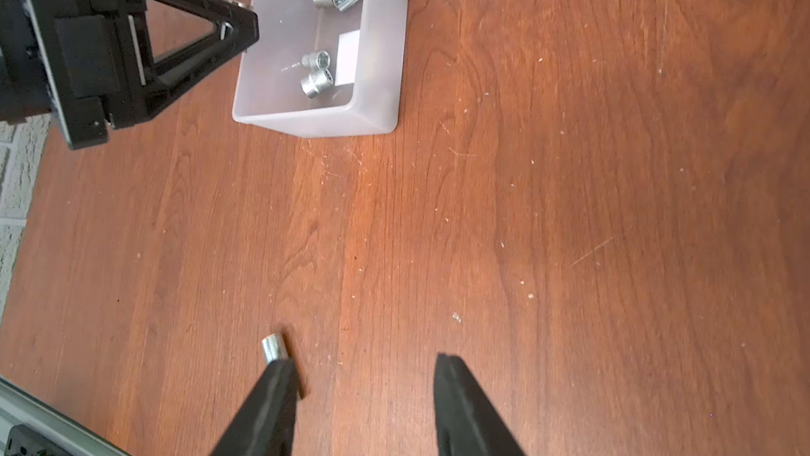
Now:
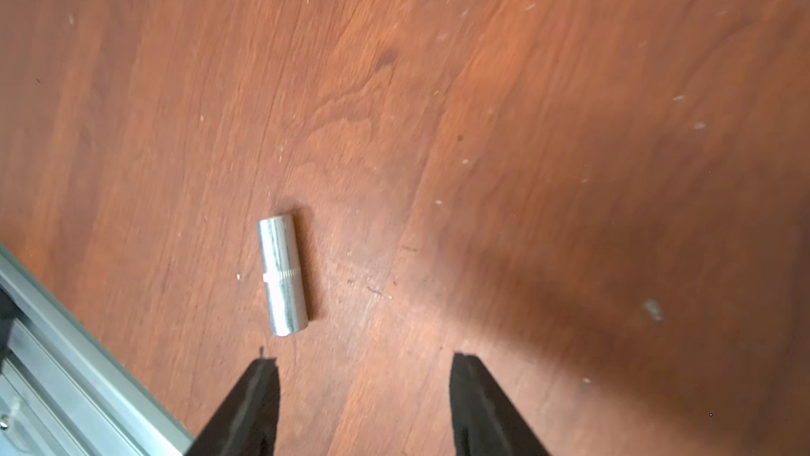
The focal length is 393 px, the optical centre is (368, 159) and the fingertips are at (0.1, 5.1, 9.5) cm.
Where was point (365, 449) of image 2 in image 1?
out of view
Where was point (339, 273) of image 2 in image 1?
[313, 359]
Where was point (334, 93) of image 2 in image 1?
[292, 253]
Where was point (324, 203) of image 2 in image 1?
[298, 319]
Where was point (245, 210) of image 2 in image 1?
[255, 340]
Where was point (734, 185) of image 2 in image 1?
[467, 242]
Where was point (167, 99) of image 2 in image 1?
[202, 286]
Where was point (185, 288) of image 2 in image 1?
[226, 410]
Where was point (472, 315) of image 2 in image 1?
[383, 356]
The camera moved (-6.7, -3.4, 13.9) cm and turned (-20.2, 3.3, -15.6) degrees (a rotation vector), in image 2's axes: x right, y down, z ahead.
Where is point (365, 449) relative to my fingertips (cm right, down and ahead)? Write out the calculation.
In image 1: out of view, so can't triangulate
Estimated depth ≈ 16.5 cm
Right of the camera ≈ -0.1 cm
Down from the camera ≈ 11.4 cm
Offset = (right, down, depth) - fingertips = (-0.1, 11.4, 16.5) - (0.1, 5.1, 9.5) = (-0.2, 6.3, 7.0) cm
Is that point where the fingertips would close? no
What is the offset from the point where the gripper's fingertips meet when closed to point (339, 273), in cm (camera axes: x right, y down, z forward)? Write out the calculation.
In image 1: (313, 359)
Lens distortion: small, but non-square pixels can throw off triangulation
Estimated depth ≈ 17.5 cm
Right of the camera ≈ -1.3 cm
Down from the camera ≈ 4.8 cm
Offset = (right, down, depth) - fingertips = (-1.3, 4.8, 17.5) - (0.1, 5.1, 9.5) = (-1.4, -0.3, 8.0) cm
Is that point where the fingertips would close? no
